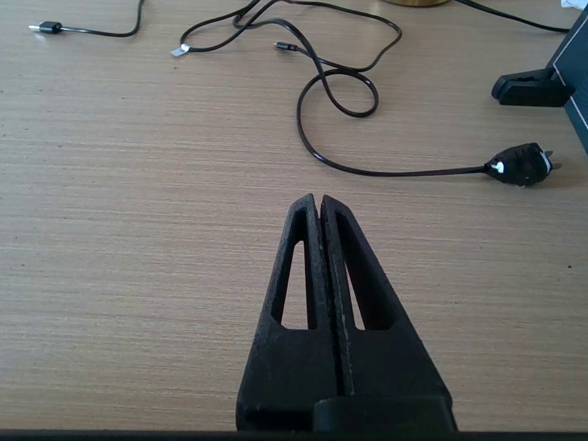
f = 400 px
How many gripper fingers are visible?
Two fingers

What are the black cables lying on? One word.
Table

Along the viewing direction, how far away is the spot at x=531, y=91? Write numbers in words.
Forty centimetres.

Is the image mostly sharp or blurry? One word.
Sharp

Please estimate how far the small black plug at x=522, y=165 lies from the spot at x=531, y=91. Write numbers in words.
Eleven centimetres.

